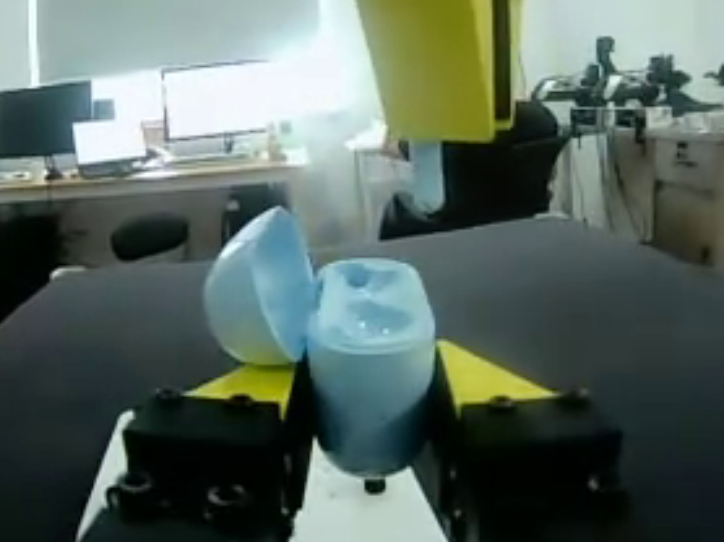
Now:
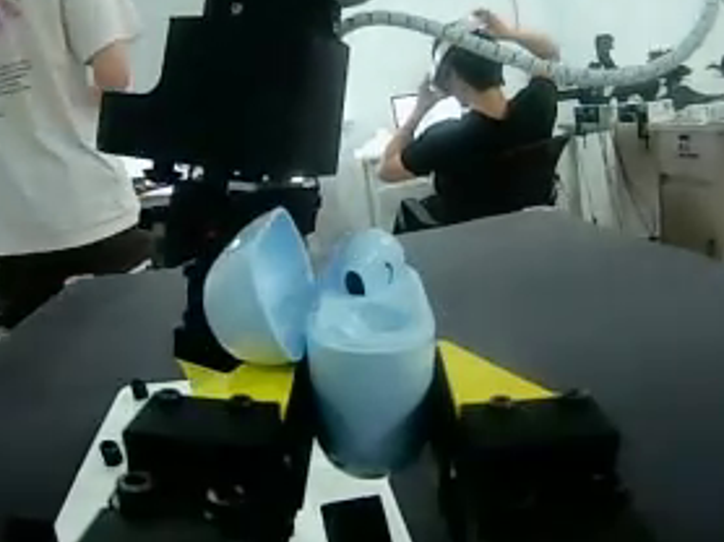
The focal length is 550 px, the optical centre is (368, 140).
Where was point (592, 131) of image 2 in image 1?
[588, 133]
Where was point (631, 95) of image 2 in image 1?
[630, 99]
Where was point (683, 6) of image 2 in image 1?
[682, 11]
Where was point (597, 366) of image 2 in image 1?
[646, 399]
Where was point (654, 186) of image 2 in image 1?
[649, 191]
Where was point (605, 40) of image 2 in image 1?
[606, 42]
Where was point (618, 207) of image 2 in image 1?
[610, 210]
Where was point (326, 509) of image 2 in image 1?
out of view
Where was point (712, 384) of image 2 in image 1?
out of view
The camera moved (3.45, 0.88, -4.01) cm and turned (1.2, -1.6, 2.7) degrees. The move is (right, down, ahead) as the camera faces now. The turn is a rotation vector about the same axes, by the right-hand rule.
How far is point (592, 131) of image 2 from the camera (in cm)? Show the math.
In image 1: (588, 133)
Lens distortion: too large to triangulate
Depth ≈ 223.6 cm
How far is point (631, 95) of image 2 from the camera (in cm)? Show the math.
In image 1: (630, 99)
Lens distortion: too large to triangulate
Depth ≈ 194.1 cm
